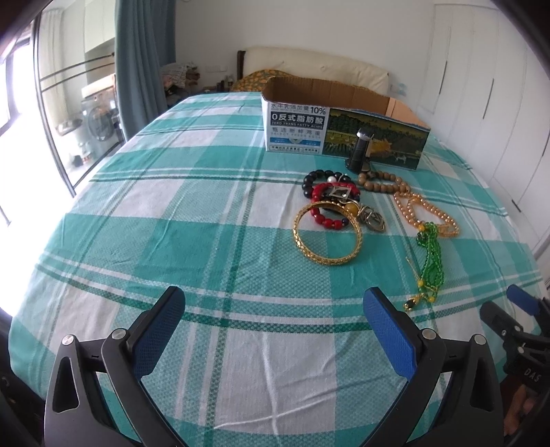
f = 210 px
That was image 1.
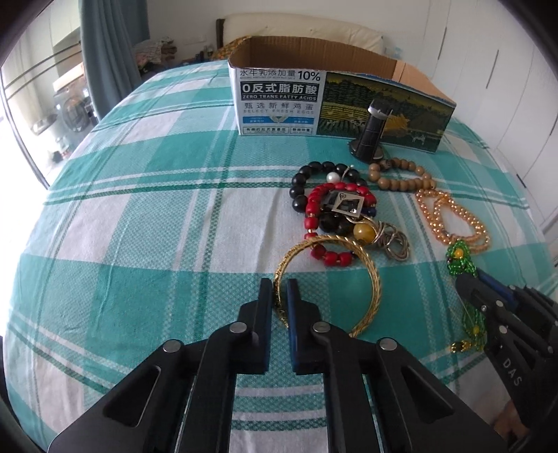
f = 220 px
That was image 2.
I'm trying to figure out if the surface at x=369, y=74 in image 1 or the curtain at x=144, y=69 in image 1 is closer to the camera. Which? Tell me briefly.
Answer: The closer one is the curtain at x=144, y=69 in image 1.
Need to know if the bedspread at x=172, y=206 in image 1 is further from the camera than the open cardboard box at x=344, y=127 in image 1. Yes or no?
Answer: No
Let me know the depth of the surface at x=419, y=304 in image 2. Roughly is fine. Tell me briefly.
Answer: Maybe 12cm.
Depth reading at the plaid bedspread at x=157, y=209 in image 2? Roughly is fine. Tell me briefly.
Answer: Its depth is about 16cm.
